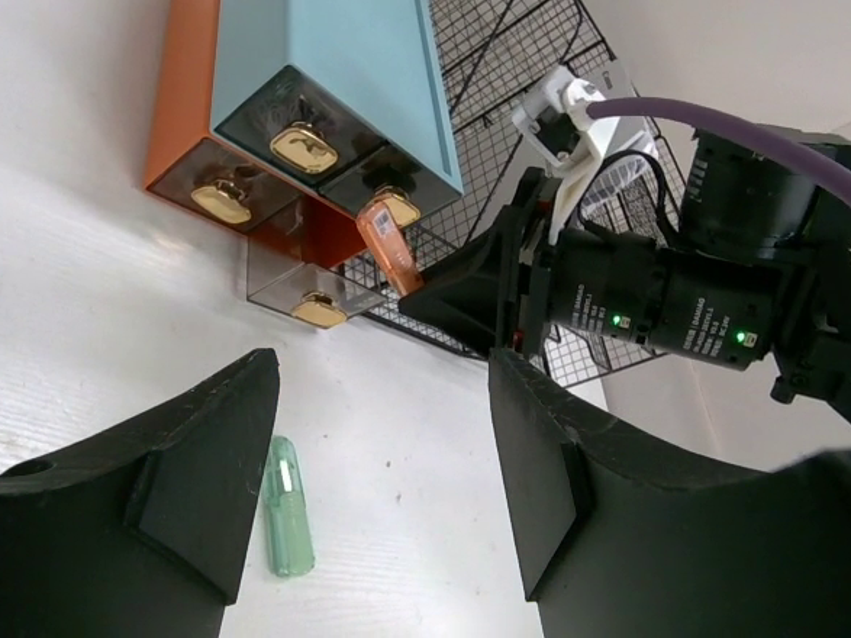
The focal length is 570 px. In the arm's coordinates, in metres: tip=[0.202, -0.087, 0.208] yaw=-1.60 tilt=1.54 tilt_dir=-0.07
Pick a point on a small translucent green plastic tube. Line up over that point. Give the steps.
Small translucent green plastic tube: at (292, 558)
Where the gripper would land: (42, 509)
Gap right in the image ≈ 0.141 m
Gap up in the image ≈ -0.001 m
Image right, in the arm's axes = (cos(yaw), sin(yaw)) = (cos(-1.60), sin(-1.60)) = (-0.029, -1.000)
Image up, in the arm's axes = (-sin(yaw), cos(yaw)) = (1.000, -0.029)
Move = gap right × image right + gap up × image up = 0.141 × (-0.029, -1.000) + (-0.001) × (1.000, -0.029) = (-0.005, -0.141) m
Goal = tip + move = (0.202, -0.087) + (-0.005, -0.141) = (0.197, -0.228) m
Length of the move = √((-0.005)² + (-0.141)²) = 0.141 m
Lined up to begin with (within 0.02 m)? 0.141 ≥ 0.02, so no
